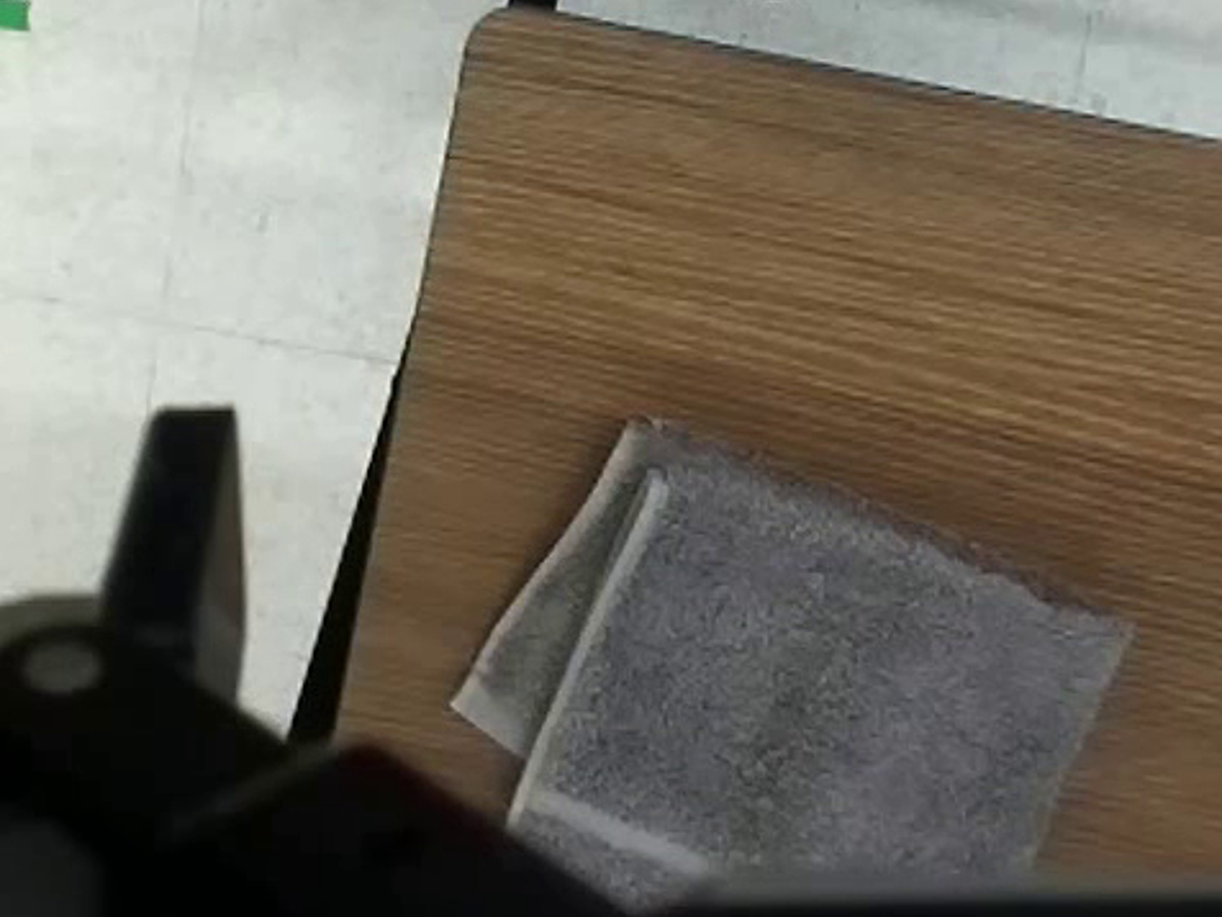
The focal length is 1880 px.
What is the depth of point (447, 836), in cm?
9.2
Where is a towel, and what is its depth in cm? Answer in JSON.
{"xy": [840, 669], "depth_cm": 60.0}
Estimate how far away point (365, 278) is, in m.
1.481
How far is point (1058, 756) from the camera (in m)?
0.605
